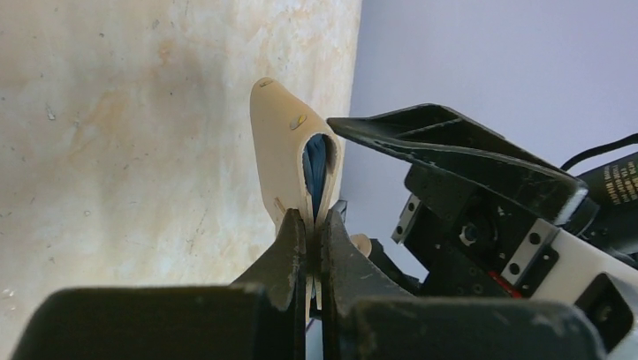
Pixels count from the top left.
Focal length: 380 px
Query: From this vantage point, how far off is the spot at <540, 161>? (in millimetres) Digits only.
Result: 183
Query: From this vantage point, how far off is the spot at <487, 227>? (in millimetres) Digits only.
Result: 218
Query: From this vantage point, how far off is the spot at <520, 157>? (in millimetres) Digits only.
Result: 191
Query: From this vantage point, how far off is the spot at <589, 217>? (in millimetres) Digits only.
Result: 215
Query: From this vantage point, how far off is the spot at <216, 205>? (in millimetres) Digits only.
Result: 275
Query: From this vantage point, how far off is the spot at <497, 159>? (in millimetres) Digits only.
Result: 184
